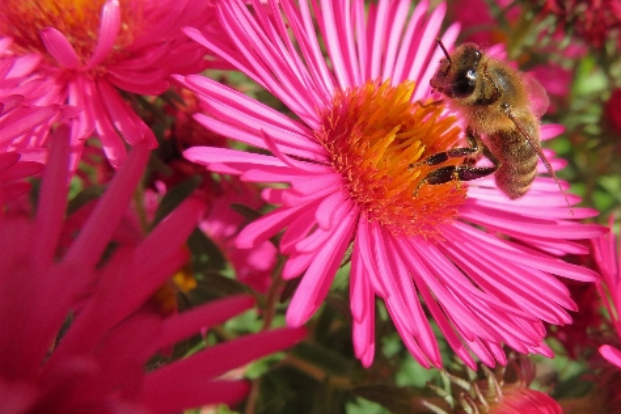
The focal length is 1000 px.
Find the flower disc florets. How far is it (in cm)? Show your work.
Location: (389, 153)
Edge pixels: (353, 88), (436, 237)
Span in pixels = √((436 - 353)² + (237 - 88)²) = 171 px
Actual span ≈ 1.3 cm
Depth = focal length · actual span / span in pixels = 1000 · 1.3 / 171 = 7.6 cm
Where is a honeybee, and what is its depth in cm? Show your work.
Location: (489, 122)
Edge pixels: (464, 43), (512, 198)
Span in pixels = √((512 - 464)² + (198 - 43)²) = 162 px
Actual span ≈ 1.2 cm
Depth = focal length · actual span / span in pixels = 1000 · 1.2 / 162 = 7.4 cm
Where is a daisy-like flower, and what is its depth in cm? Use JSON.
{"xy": [377, 173], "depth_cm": 7.5}
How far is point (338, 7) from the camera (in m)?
0.079
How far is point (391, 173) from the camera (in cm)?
7.6
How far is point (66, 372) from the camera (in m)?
0.048
